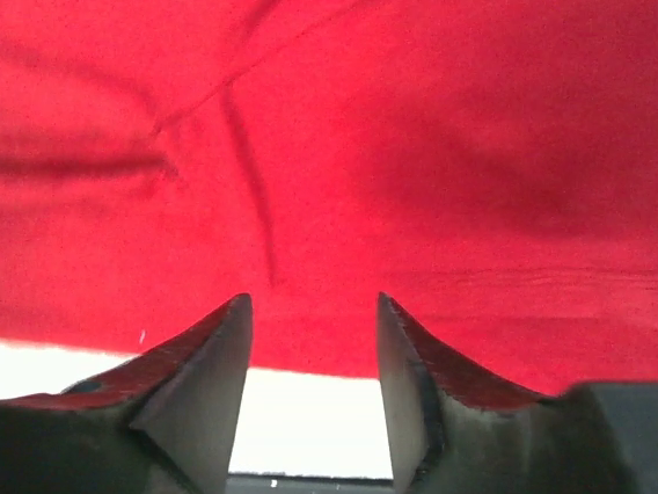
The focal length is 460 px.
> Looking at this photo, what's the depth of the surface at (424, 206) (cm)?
That's 19.6 centimetres.
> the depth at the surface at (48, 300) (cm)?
Approximately 25.2 centimetres.
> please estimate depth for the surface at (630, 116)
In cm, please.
16.4 centimetres, roughly.
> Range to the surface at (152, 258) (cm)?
It's about 22.8 centimetres away.
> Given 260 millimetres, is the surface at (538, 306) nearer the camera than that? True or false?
true
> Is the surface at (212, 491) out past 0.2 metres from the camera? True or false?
false
